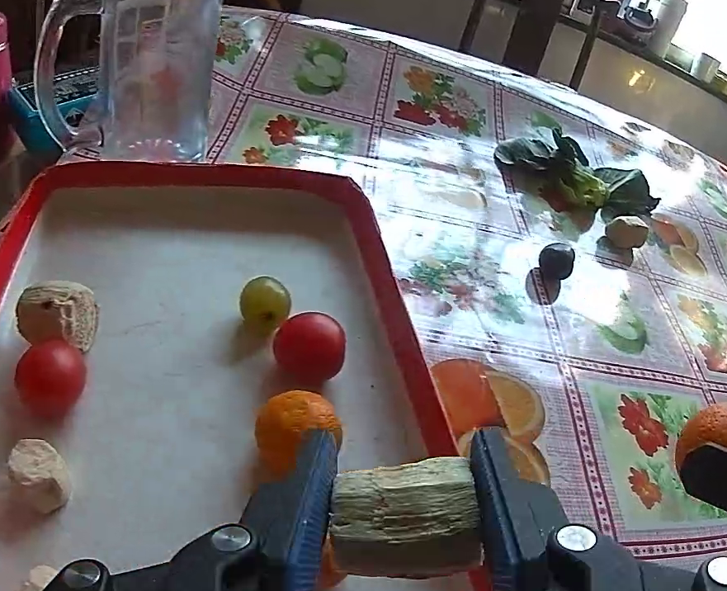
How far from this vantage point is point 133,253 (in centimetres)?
26.8

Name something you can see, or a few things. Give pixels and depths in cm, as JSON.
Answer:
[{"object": "tomatoes", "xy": [309, 346], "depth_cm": 21.9}]

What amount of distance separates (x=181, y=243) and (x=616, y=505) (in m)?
0.275

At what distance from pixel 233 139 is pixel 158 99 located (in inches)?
4.28

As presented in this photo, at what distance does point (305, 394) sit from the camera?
0.640 ft

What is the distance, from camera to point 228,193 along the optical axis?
1.016ft

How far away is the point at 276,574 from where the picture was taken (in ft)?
0.238

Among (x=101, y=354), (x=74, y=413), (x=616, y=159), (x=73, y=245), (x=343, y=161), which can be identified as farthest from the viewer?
(x=616, y=159)

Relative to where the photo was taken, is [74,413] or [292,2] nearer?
[74,413]

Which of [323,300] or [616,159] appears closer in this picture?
[323,300]

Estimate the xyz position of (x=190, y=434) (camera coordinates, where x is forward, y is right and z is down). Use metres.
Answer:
(0.198, -0.073, 0.057)

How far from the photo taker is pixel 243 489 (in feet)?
0.611

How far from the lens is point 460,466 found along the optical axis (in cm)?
11.2

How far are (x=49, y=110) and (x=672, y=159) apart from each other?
67.3 cm

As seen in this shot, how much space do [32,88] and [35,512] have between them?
1.169ft

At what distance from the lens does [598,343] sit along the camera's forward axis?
0.999 feet

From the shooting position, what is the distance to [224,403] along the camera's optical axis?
0.703 feet

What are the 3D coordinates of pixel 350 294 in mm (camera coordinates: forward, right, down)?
(282, -7, -1)
